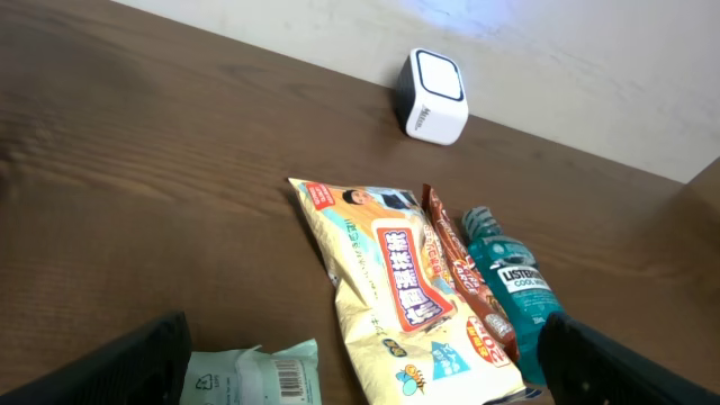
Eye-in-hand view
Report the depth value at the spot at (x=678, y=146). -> 80.4 cm
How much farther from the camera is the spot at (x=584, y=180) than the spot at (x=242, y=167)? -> 30.9 cm
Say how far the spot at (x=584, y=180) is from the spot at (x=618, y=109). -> 18.6 cm
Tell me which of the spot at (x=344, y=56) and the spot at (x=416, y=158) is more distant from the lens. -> the spot at (x=344, y=56)
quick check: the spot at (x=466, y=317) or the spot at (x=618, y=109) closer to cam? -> the spot at (x=466, y=317)
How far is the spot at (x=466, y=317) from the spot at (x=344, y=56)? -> 45.8 cm
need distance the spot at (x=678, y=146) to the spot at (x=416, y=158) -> 71.1 cm
